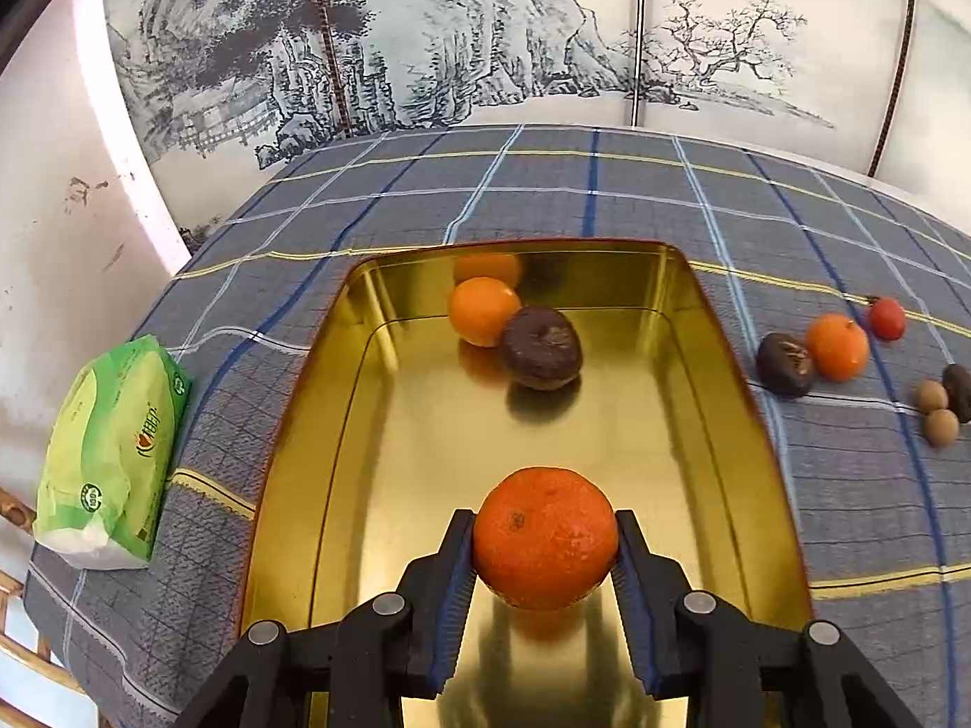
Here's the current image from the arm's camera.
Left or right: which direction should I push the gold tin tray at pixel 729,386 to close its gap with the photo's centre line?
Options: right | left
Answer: left
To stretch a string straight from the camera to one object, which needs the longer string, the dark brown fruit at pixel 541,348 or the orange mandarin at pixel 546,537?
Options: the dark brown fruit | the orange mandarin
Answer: the dark brown fruit
